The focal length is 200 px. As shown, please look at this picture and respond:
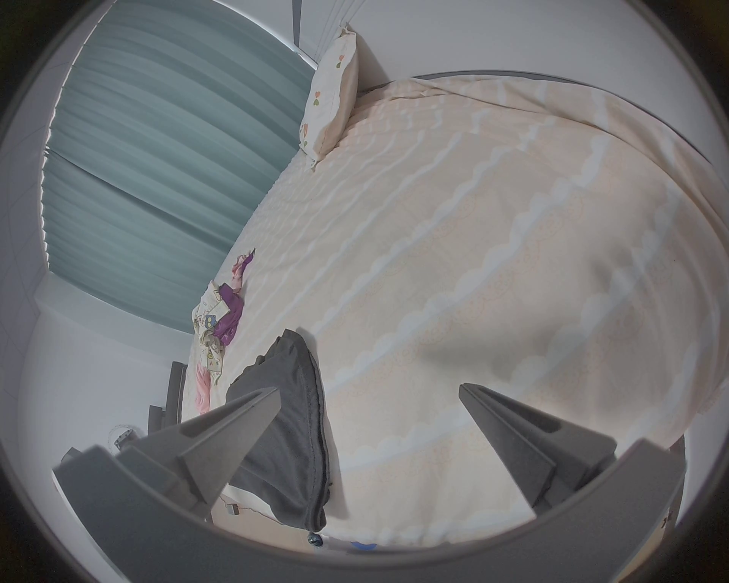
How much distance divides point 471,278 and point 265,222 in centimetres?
79.7

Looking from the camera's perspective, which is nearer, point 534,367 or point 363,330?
point 534,367

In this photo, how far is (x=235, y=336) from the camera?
47.7cm

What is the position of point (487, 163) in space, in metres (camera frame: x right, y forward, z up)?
(0.124, 0.156, 0.129)

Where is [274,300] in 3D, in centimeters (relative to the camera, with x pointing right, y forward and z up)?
(-17.5, 36.6, -1.6)

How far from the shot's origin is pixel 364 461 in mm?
136

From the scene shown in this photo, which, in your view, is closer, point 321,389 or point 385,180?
point 321,389

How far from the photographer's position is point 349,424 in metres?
0.161

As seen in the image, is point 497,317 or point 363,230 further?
point 363,230

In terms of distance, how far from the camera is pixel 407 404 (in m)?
0.135

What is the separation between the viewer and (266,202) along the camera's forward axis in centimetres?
92.8

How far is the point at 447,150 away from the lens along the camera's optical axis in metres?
0.200

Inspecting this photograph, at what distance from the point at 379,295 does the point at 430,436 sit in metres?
0.130

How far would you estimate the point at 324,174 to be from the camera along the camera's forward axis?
44.3cm

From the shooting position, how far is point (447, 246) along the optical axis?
162 mm

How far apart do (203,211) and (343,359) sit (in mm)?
1871

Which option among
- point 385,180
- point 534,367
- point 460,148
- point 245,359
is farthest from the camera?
point 245,359

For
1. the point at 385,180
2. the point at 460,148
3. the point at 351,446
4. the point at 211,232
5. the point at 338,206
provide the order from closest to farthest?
1. the point at 351,446
2. the point at 460,148
3. the point at 385,180
4. the point at 338,206
5. the point at 211,232

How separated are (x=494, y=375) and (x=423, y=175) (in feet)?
0.733

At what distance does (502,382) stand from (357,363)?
12.4 centimetres

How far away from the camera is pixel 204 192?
1.191 meters

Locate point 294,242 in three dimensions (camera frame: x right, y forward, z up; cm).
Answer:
(-14.7, 39.8, 10.4)

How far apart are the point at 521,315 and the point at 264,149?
169.6cm
